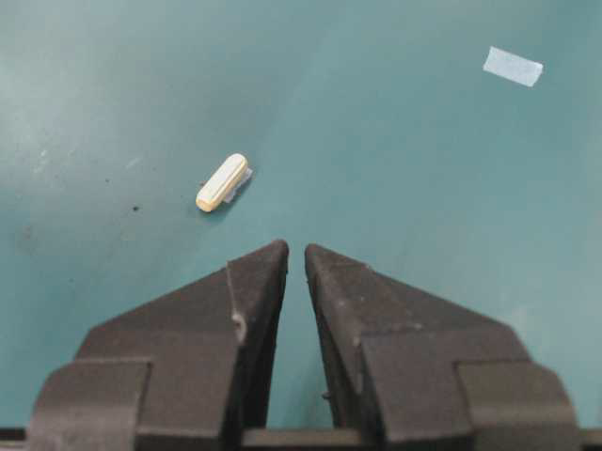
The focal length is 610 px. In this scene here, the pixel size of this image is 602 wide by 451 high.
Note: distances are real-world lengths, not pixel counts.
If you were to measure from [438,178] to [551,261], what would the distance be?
5.0 cm

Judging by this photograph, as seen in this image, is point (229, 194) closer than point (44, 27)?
Yes

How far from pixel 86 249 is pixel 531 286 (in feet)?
0.525

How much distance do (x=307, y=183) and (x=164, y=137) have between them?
0.064 m

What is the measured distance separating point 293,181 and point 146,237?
0.058 meters

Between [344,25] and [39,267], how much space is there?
162 millimetres

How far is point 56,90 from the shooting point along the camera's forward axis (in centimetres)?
26.1

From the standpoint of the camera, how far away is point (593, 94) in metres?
0.262

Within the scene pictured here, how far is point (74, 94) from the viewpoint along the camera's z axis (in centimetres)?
25.9

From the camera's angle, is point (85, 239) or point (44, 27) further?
point (44, 27)

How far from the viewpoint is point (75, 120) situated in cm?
25.2

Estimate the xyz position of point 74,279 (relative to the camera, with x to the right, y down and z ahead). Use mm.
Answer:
(-79, 16, 216)

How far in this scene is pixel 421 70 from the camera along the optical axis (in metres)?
0.258

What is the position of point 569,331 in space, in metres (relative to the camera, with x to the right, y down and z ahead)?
(0.093, 0.033, 0.209)

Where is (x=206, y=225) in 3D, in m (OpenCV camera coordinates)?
(-0.034, -0.003, 0.227)

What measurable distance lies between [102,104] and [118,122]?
1.3 centimetres

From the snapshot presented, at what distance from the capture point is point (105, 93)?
0.852 ft

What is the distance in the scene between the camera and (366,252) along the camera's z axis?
216 millimetres

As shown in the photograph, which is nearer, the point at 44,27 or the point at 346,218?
the point at 346,218

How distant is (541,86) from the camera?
26.1 cm

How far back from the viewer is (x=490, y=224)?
22.6 centimetres
